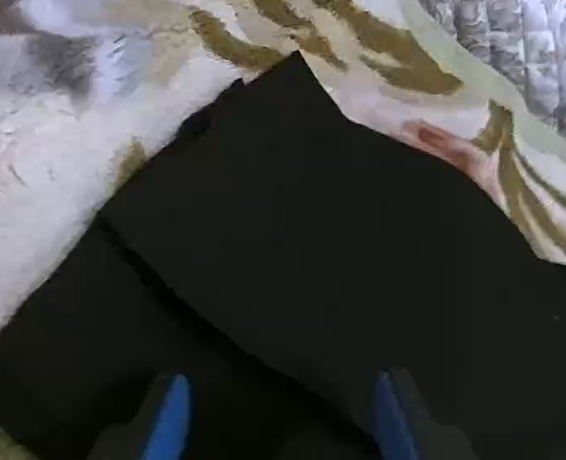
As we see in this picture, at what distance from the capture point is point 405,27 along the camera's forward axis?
35.9 cm

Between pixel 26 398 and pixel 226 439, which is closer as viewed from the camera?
pixel 26 398

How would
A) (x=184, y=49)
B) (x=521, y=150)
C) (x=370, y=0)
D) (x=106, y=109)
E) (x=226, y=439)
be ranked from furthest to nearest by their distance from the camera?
(x=521, y=150), (x=370, y=0), (x=184, y=49), (x=106, y=109), (x=226, y=439)

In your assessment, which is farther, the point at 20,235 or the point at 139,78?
the point at 139,78

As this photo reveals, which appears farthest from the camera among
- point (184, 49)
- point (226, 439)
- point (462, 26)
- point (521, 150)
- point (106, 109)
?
point (462, 26)

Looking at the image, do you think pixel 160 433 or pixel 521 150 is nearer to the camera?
pixel 160 433

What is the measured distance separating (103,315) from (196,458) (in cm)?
4.1

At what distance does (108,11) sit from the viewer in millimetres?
158

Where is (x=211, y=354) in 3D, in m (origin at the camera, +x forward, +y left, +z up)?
(0.126, 0.018, -0.032)

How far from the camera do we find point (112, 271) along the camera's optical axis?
0.123 m

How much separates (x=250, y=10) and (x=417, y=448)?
0.204 metres

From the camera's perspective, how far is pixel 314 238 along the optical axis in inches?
6.52

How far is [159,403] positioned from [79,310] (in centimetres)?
3.2

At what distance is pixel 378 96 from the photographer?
0.980 ft

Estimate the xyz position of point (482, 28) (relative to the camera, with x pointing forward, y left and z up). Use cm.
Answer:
(43.4, -19.1, 19.4)

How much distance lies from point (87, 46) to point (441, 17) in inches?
15.56

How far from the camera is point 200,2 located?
0.190 meters

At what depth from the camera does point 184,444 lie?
0.111m

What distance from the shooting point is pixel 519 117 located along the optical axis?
0.412 m

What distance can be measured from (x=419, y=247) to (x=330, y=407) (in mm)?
82

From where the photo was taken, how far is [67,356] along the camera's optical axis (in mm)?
104

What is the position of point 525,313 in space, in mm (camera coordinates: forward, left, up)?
(202, -106, -36)
